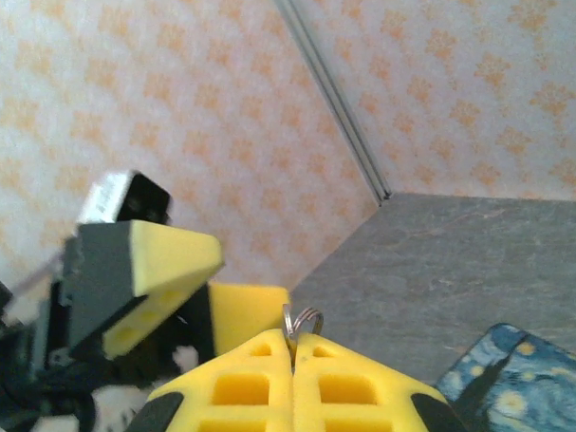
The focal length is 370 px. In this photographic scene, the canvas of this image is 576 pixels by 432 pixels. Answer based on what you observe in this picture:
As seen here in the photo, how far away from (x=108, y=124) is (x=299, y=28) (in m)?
0.439

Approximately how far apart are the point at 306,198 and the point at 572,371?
618mm

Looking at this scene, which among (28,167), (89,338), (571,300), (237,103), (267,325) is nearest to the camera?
(89,338)

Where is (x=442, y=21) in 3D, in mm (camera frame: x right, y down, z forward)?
(243, -306, 570)

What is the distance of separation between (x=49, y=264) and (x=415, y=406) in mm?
711

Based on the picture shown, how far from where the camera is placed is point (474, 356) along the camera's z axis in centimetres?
34.8

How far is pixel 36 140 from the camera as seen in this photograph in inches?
23.87

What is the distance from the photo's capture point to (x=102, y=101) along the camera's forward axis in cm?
64.6

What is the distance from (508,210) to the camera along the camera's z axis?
24.21 inches

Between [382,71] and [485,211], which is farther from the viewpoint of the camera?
[382,71]

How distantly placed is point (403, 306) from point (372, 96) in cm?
45.4

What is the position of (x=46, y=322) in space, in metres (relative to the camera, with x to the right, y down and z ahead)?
(-0.105, 0.046, 0.163)

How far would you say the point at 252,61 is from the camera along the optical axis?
76.9 centimetres

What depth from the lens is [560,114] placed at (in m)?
0.516

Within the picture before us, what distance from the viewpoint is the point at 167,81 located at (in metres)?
0.694

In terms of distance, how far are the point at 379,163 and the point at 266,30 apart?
0.399m

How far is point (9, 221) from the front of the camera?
23.61 inches

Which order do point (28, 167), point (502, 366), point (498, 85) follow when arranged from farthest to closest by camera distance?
point (28, 167) → point (498, 85) → point (502, 366)

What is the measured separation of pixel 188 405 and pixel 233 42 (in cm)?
79.1

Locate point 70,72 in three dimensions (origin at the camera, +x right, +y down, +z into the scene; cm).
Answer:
(-36.3, -23.9, 62.0)

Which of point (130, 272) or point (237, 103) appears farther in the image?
point (237, 103)

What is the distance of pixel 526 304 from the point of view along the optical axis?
452 millimetres

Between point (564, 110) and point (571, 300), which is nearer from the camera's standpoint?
point (571, 300)
